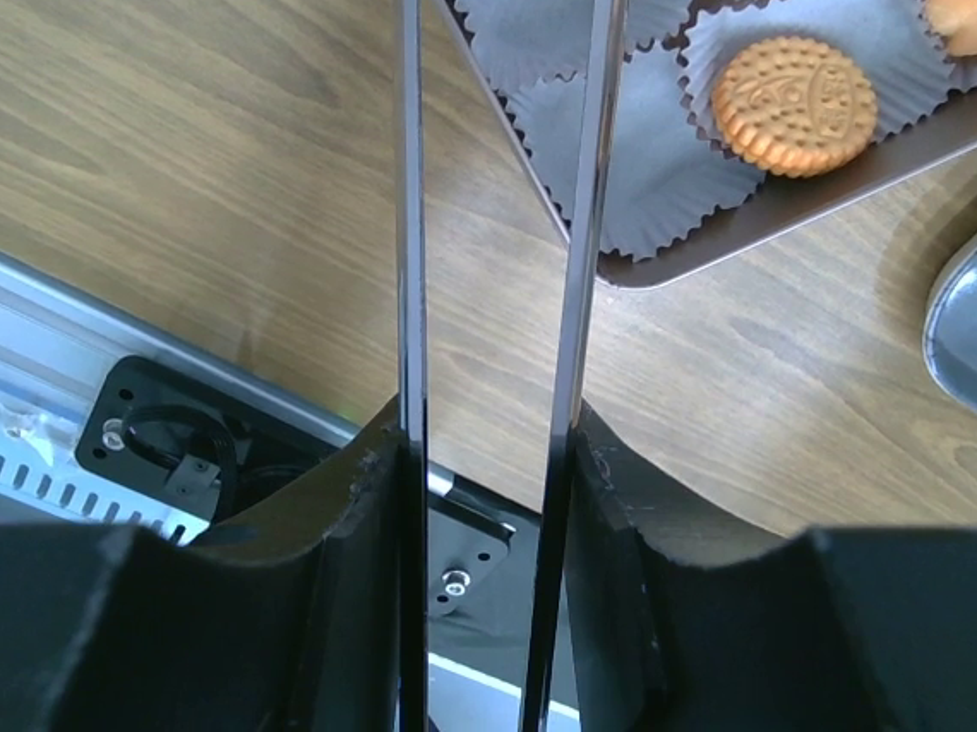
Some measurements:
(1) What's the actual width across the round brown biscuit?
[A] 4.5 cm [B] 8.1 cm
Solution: A
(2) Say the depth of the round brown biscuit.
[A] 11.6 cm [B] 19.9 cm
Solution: B
